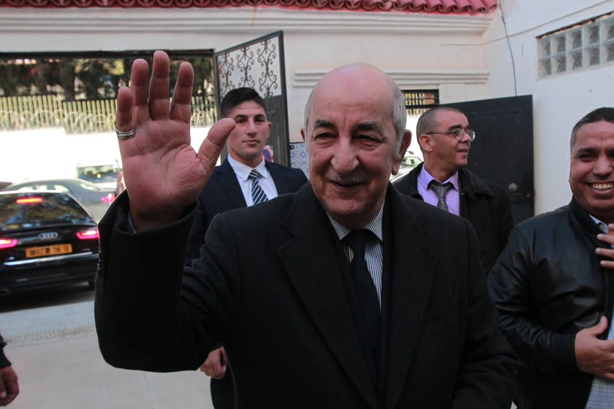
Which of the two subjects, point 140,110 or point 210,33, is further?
point 210,33

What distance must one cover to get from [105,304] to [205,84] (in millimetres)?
20681

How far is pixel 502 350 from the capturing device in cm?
150

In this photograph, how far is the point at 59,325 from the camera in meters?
6.44

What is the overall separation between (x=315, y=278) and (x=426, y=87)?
6334mm

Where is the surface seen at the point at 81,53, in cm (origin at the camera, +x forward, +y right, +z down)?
(634, -230, -155)

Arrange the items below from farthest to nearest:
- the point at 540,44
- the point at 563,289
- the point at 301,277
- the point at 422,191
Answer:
the point at 540,44 > the point at 422,191 > the point at 563,289 > the point at 301,277

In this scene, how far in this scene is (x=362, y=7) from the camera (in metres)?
6.98

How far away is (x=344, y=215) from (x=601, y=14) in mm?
5373

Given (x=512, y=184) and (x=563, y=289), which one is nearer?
(x=563, y=289)

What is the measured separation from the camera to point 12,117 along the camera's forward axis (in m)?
16.2

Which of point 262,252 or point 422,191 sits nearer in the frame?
point 262,252

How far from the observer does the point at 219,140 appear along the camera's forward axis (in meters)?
1.15

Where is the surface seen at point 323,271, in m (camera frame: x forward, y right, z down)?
(1.31, 0.04, 0.15)

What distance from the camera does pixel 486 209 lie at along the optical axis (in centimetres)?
298

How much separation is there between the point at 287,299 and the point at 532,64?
20.3ft

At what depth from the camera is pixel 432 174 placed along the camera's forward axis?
9.91 ft

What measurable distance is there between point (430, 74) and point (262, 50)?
7.23 feet

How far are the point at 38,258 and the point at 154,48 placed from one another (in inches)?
121

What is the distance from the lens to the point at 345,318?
1.27 meters

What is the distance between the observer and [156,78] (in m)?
1.07

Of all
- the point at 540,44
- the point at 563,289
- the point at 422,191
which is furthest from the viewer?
the point at 540,44

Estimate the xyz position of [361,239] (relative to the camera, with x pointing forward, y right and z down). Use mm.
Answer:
(1424, 128, 83)
